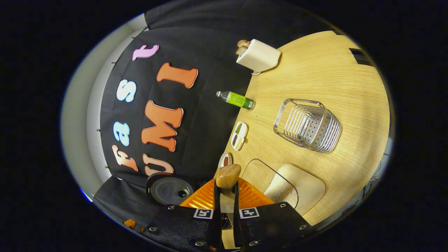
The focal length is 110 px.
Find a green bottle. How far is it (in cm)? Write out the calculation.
Location: (236, 99)
Edge pixels: (216, 92), (253, 105)
Size in pixels = sqrt((253 - 216)**2 + (105 - 92)**2) = 39 px
Real size ~ 19.9 cm
Distance = focal length * real size / size in pixels = 110 * 19.9 / 39 = 56.1 cm
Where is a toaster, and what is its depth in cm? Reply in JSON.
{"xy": [258, 55], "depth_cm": 34.4}
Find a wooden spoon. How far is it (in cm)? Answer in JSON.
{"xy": [227, 176], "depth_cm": 10.5}
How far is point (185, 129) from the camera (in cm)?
78.3
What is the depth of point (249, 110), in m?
0.579
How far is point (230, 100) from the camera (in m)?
0.520
